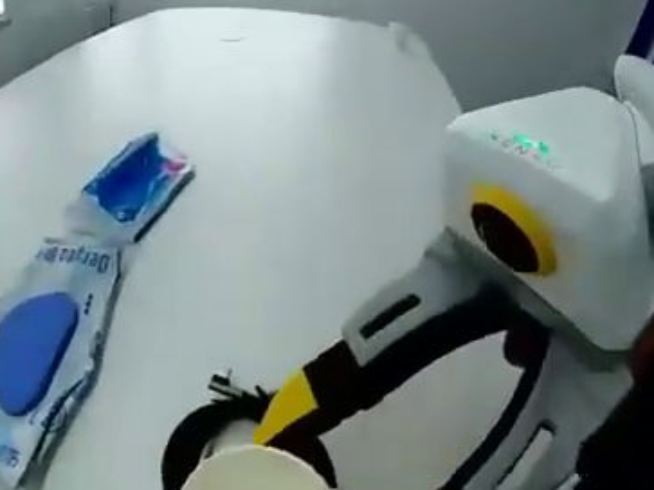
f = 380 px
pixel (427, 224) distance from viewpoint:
42cm
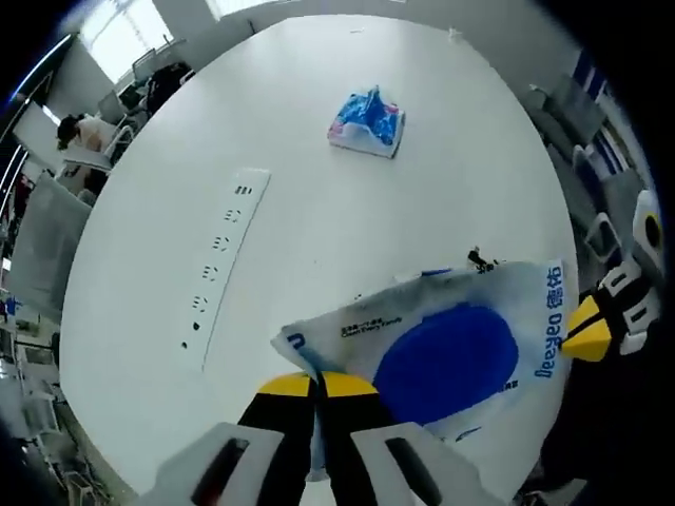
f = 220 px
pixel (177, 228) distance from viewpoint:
31cm
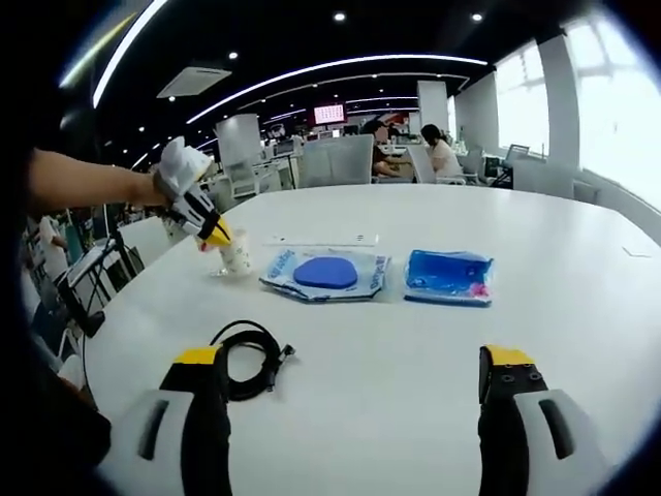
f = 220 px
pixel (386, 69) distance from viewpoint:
366cm
